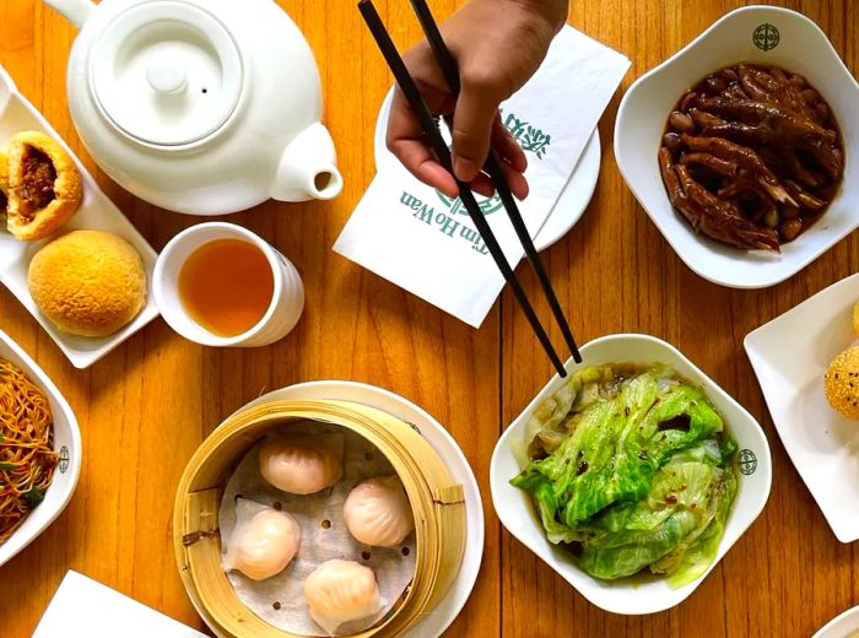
[request] If I'm looking through this camera, how far away is the paper napkin at <444, 226>? Round it.
[reply] It's roughly 31 inches from the lens.
[request] If I'm looking through this camera, how far away is the surface at <65, 453>? Round it.
[reply] It's roughly 31 inches from the lens.
[request] If I'm looking through this camera, how far away is the white bowl of greens at <632, 475>? Round it.
[reply] It's roughly 29 inches from the lens.
[request] If I'm looking through this camera, how far away is the parchment paper in steamer? Round it.
[reply] It's roughly 31 inches from the lens.
[request] If I'm looking through this camera, how far away is the white teacup? Round it.
[reply] It's roughly 29 inches from the lens.
[request] If I'm looking through this camera, how far away is the bamboo steamer basket? Round it.
[reply] It's roughly 29 inches from the lens.
[request] How far away does the surface at <300, 101> sit from the point where this was shot? Round it.
[reply] Estimated at 28 inches.
[request] The surface at <475, 41> or the surface at <421, 263>, which one's closer?
[reply] The closer one is the surface at <475, 41>.
